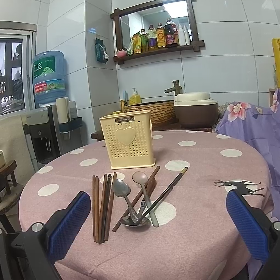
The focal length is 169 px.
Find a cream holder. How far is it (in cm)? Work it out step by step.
Pixel: (128, 141)
Opposite edges: (105, 142), (151, 138)
Size in pixels = √((151 − 105)² + (142 − 138)²) = 46 px
Physical size ≈ 13.2 cm
Distance = focal length × physical size ÷ size in pixels = 169 × 13.2 ÷ 46 = 48.5 cm
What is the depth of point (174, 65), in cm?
123.9
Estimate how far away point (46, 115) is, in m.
0.902
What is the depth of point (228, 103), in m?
1.015
